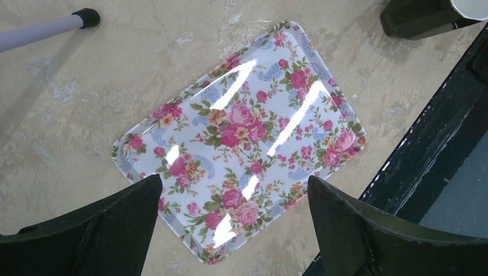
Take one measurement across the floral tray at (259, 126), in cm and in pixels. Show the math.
Actual size: about 21.2 cm
Edge pixels: (197, 81), (291, 206)
Size in pixels = sqrt((291 - 197)^2 + (206 - 81)^2) = 156 px
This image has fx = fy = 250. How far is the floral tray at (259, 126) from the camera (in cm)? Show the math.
Depth = focal length * actual size / size in pixels = 250 * 21.2 / 156 = 34.0 cm
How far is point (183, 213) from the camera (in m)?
0.34
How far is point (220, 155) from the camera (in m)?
0.34
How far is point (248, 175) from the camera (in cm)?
34.5
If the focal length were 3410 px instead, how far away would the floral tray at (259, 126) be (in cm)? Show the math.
Depth = focal length * actual size / size in pixels = 3410 * 21.2 / 156 = 463.4 cm
